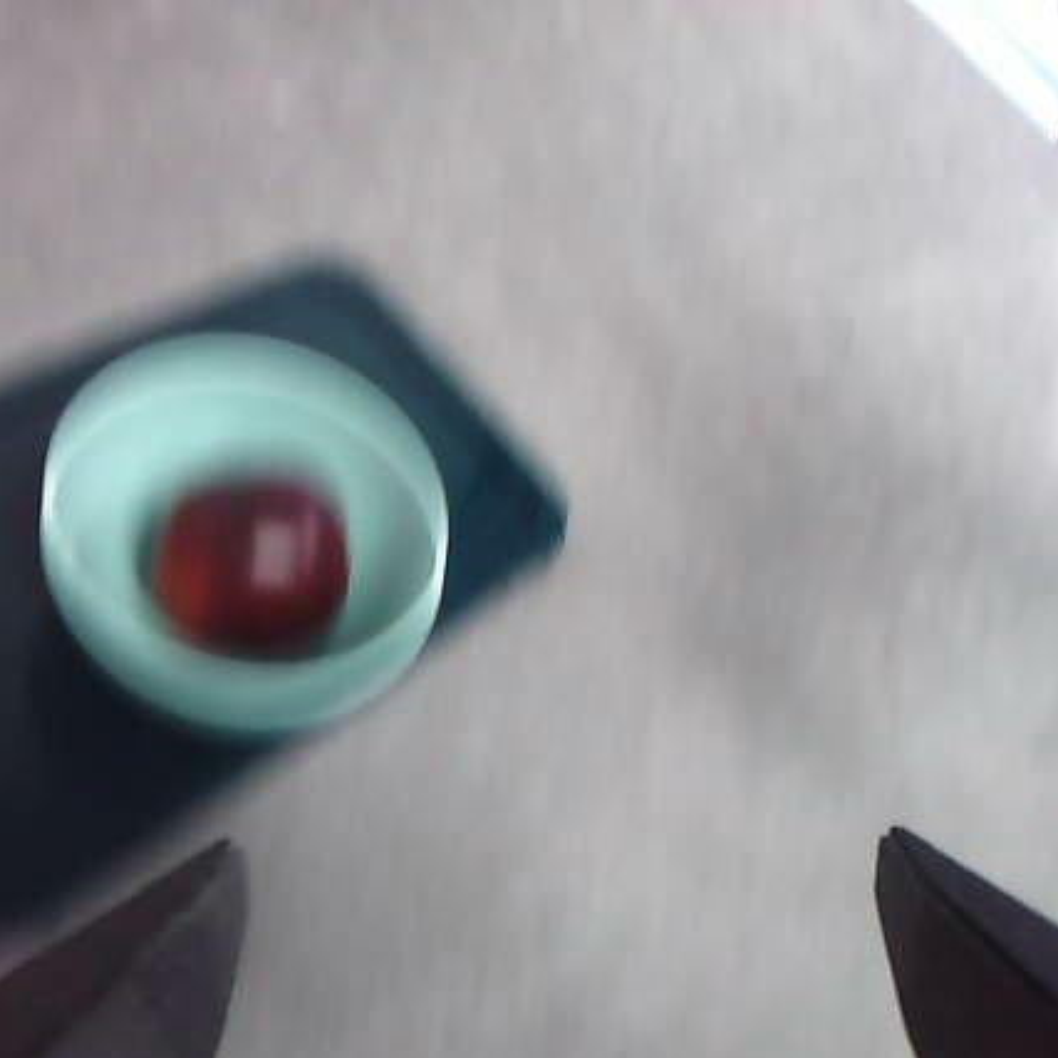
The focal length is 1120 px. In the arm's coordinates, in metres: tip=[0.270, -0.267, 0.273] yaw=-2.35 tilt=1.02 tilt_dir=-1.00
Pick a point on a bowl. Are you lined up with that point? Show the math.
Bowl: pixel (385, 610)
Where the gripper would land if it went straight down: below the image
Gap right in the image ≈ 0.007 m
Gap up in the image ≈ 0.170 m
Image right, in the arm's axes = (cos(yaw), sin(yaw)) = (cos(-2.35), sin(-2.35)) = (-0.703, -0.711)
Image up, in the arm's axes = (-sin(yaw), cos(yaw)) = (0.711, -0.703)
Move = gap right * image right + gap up * image up = 0.007 * (-0.703, -0.711) + 0.170 * (0.711, -0.703) = (0.116, -0.124) m
Goal = tip + move = (0.270, -0.267) + (0.116, -0.124) = (0.386, -0.391) m
Length of the move = sqrt(0.116^2 + (-0.124)^2) = 0.170 m
Lined up (within 0.02 m)? 0.170 >= 0.02, so no
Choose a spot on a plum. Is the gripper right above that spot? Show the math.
Plum: pixel (251, 568)
Where the gripper would land if it went straight down: below the image
Gap right in the image ≈ -0.039 m
Gap up in the image ≈ 0.167 m
Image right, in the arm's axes = (cos(yaw), sin(yaw)) = (cos(-2.35), sin(-2.35)) = (-0.703, -0.711)
Image up, in the arm's axes = (-sin(yaw), cos(yaw)) = (0.711, -0.703)
Move = gap right * image right + gap up * image up = -0.039 * (-0.703, -0.711) + 0.167 * (0.711, -0.703) = (0.146, -0.090) m
Goal = tip + move = (0.270, -0.267) + (0.146, -0.090) = (0.416, -0.357) m
Length of the move = sqrt(0.146^2 + (-0.090)^2) = 0.172 m
Lined up (within 0.02 m)? 0.172 >= 0.02, so no
